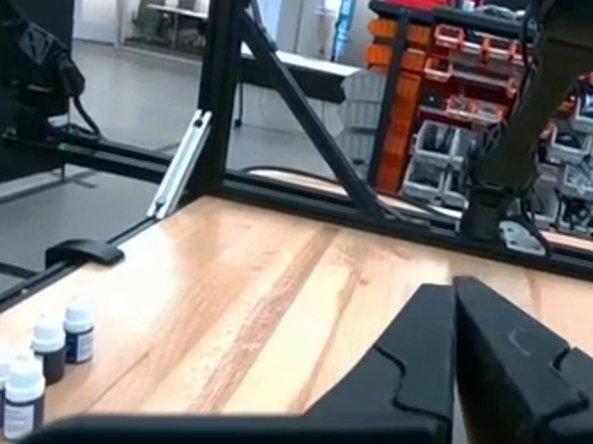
> Can you measure point (245,283) to point (296,345) in mm?
The straight-line distance between point (245,283) and point (296,345) is 110 mm.
> farther from camera: point (386,181) or point (245,283)?
In this photo, of point (386,181) and point (245,283), the more distant one is point (386,181).
> Camera-to-point (130,436) range in mm?
The camera depth at point (130,436) is 39 mm.
> Can you tell how far point (225,177) is from the camera in mm?
From where the picture was taken, point (225,177) is about 781 mm away.
